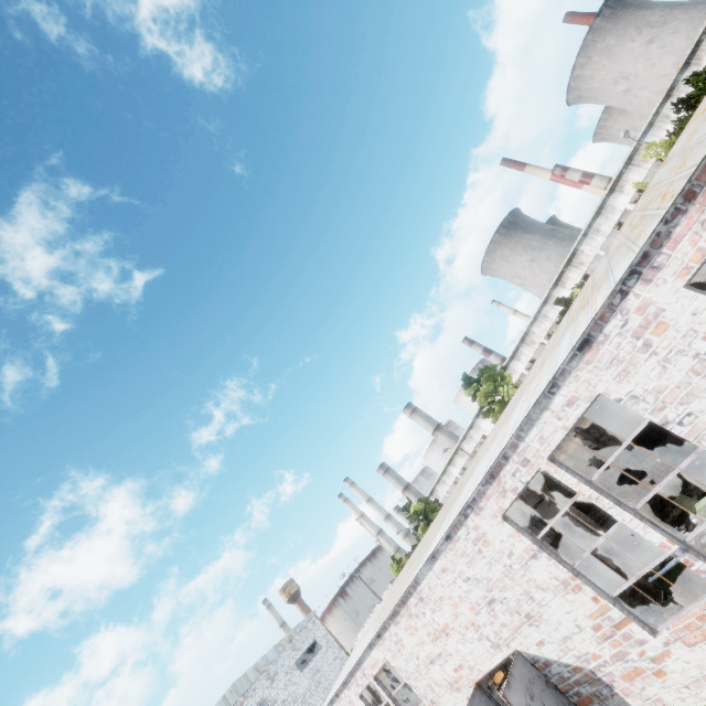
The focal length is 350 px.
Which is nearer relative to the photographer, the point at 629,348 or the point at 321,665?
the point at 629,348

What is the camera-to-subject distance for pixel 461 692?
10.3 meters

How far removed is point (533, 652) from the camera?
839cm

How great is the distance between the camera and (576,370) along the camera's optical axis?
6340mm

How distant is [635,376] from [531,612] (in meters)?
6.10

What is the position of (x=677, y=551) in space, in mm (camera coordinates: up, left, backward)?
(-3394, -5569, -6051)

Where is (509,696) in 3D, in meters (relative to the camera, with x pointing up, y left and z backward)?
(-7.62, -3.46, -7.83)

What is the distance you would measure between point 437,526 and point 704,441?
349 inches

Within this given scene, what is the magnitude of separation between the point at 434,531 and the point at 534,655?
471cm

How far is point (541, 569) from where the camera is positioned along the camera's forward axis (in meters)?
7.73

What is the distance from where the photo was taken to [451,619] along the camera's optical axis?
980cm

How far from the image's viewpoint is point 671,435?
12664 mm

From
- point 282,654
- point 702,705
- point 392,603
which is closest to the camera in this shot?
point 702,705

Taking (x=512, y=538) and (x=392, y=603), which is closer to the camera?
(x=512, y=538)

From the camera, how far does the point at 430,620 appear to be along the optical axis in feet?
33.9

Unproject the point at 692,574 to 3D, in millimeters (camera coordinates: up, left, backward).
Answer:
(-4415, -6772, -7047)

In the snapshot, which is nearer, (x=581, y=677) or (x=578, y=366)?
(x=578, y=366)

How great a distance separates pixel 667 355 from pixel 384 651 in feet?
42.1

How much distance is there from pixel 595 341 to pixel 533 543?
466 cm

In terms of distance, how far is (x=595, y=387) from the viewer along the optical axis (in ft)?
20.4

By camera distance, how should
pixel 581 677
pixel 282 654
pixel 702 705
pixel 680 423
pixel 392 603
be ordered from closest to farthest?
pixel 680 423
pixel 702 705
pixel 581 677
pixel 392 603
pixel 282 654

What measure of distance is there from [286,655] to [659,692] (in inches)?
1516

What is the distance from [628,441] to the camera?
621 centimetres
